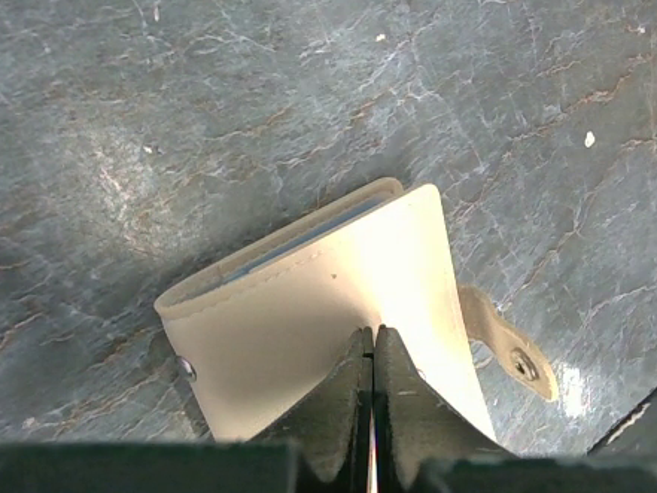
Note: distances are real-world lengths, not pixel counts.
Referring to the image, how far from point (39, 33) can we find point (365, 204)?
0.268ft

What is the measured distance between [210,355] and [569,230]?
0.160 meters

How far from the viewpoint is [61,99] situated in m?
0.117

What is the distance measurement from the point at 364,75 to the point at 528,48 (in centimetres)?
7.3

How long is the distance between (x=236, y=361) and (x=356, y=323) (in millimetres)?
32

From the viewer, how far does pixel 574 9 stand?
20.6 cm

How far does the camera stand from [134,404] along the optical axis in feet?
0.442

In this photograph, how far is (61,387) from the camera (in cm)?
12.5

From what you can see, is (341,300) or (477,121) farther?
(477,121)

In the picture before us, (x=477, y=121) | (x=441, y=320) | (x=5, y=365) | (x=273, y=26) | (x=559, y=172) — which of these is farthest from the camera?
(x=559, y=172)

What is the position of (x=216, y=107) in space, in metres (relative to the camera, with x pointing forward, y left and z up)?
(0.135, 0.025, 0.031)

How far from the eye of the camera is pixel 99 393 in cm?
13.0

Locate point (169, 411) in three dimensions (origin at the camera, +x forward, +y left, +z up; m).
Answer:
(0.140, 0.037, -0.039)

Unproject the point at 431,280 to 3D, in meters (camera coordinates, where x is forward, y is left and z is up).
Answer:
(0.161, -0.029, -0.010)

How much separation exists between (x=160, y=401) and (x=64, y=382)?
0.072 feet

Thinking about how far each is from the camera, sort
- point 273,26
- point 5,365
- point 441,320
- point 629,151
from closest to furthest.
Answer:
point 5,365 → point 273,26 → point 441,320 → point 629,151

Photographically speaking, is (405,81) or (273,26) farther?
(405,81)

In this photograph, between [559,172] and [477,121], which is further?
[559,172]

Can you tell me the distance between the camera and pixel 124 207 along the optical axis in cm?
12.7

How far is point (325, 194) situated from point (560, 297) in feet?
0.416

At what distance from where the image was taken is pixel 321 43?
0.148 metres

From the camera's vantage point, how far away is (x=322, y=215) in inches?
6.10

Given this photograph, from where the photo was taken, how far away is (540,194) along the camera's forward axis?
0.695 ft
